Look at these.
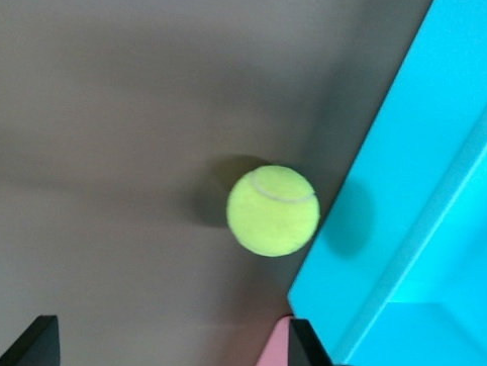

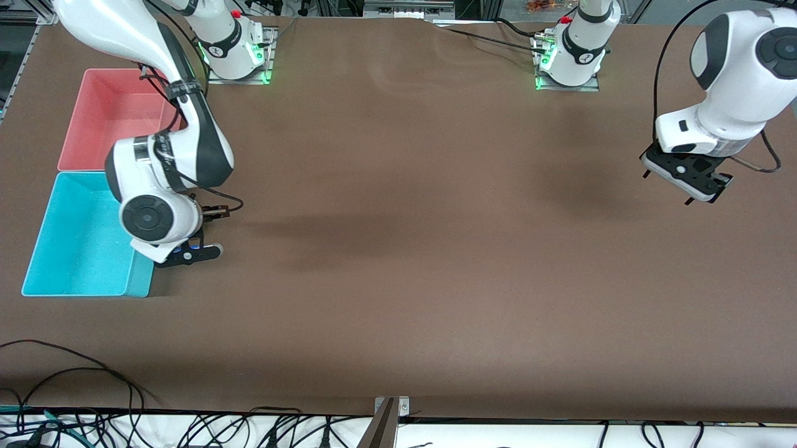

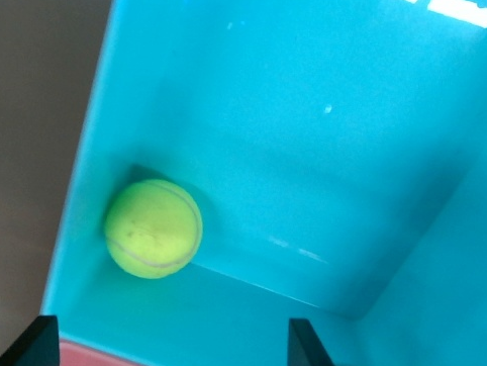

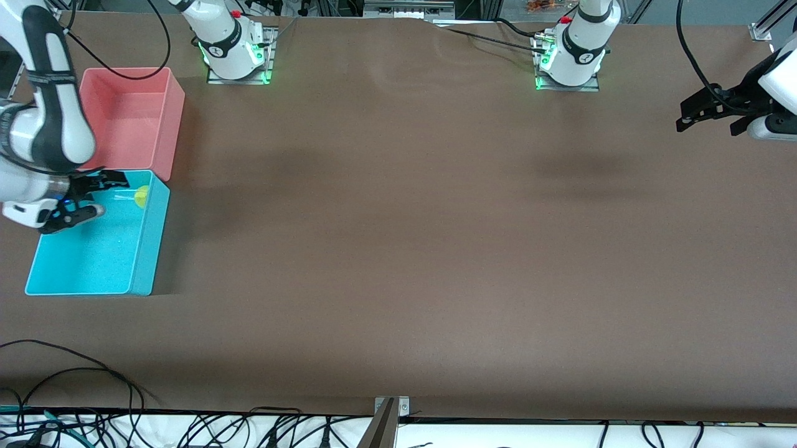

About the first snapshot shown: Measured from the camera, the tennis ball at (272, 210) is 277 mm away.
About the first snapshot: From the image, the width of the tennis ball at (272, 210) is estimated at 69 mm.
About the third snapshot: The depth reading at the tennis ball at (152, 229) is 224 mm.
